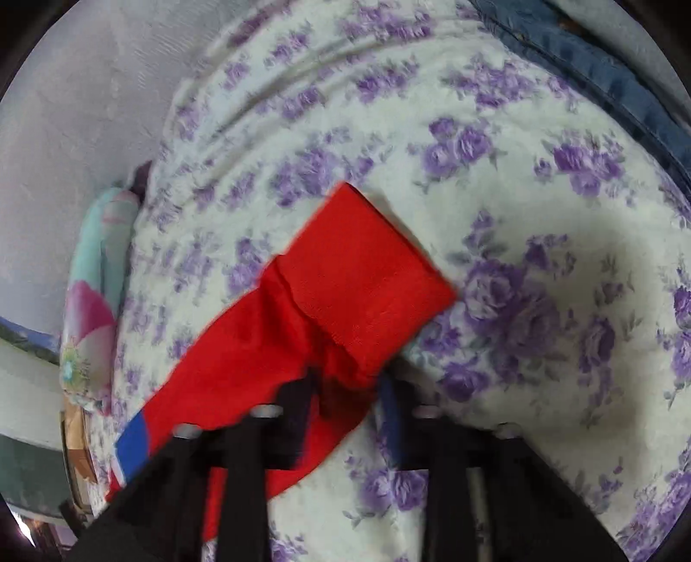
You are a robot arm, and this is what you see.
Estimate the distance from the camera to pixel (495, 242). Roughly 10.2 cm.
Estimate the distance from the camera to pixel (439, 218). Roughly 11.9 cm.
Estimate the distance from the camera to pixel (366, 514). Roughly 9.4 cm.
Estimate the distance from the camera to pixel (482, 402). Roughly 8.9 cm.
Estimate the distance from the camera to pixel (372, 380). Roughly 11.1 cm.
Estimate the distance from the camera to pixel (231, 277). Roughly 19.5 cm.
Find the distance between pixel (231, 277) and pixel (482, 402). Roughly 18.6 cm.
